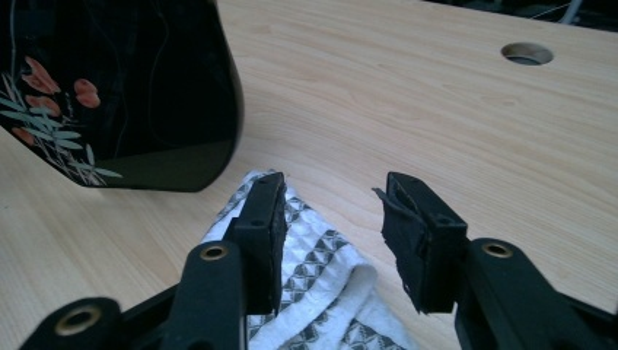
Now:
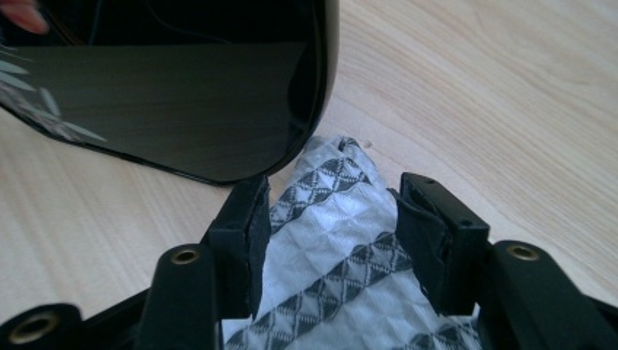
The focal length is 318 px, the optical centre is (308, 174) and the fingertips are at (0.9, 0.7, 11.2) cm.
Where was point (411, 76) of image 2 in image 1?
[312, 133]
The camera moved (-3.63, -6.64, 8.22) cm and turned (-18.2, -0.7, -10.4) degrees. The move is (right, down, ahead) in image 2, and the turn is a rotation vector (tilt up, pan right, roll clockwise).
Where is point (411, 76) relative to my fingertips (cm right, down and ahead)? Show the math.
Same point in image 1: (312, 133)
Lens distortion: small
Corrected for the turn = (312, 133) rotated by (18.2, 0.7, 10.4) degrees = (334, 25)
Disparity in x = 334 − 411 = -77 px
Pixels from centre = 334 − 308 = 26 px
Depth = (focal length × move right − pixels from centre × move ahead) / disparity = (318 × (-3.63) − 26 × 8.22) / (-77) = (-1154.34 − 213.72) / (-77) = -1368.06 / (-77) = 17.8 cm
Right of the camera = (x − centre x) × depth / focal length = (411 − 308) × 17.8 / 318 = 5.8 cm
Down from the camera = (y − centre y) × depth / focal length = (76 − 174) × 17.8 / 318 = -5.5 cm
From the fingertips = (right, down, depth) − fingertips = (5.8, -5.5, 17.8) − (0.9, 0.7, 11.2) = (4.9, -6.2, 6.6) cm
Between the fingers? no
